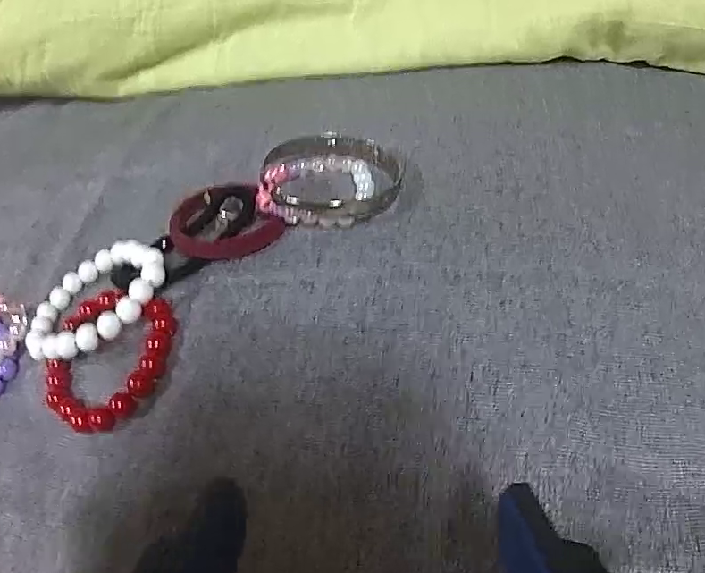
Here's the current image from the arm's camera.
Operator: Seen from the camera, which is farther off, the spot at (264, 545) or the spot at (421, 138)?
Robot: spot at (421, 138)
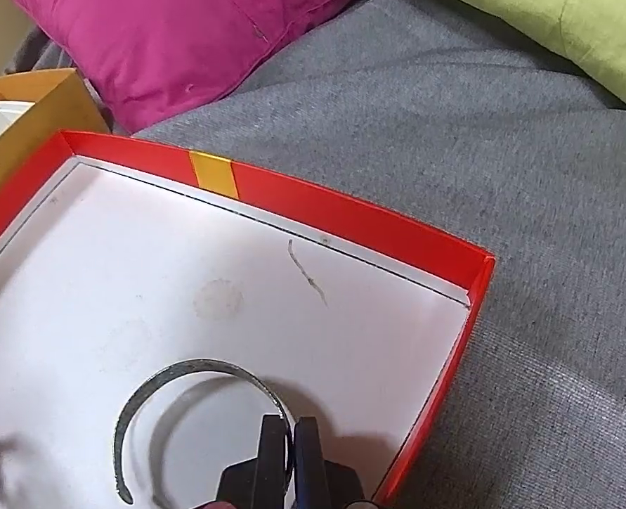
Operator: Seen from the camera, which is farther off, the spot at (24, 48) or the spot at (99, 491)?
Robot: spot at (24, 48)
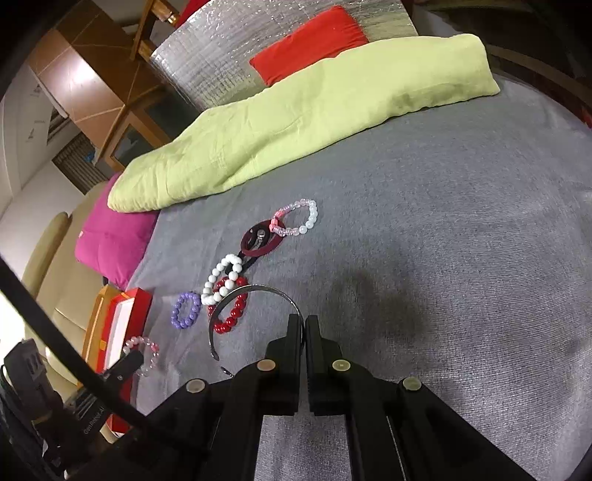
Operator: Seen from the camera, which is farther off, the spot at (159, 254) or the spot at (442, 399)?
Robot: spot at (159, 254)
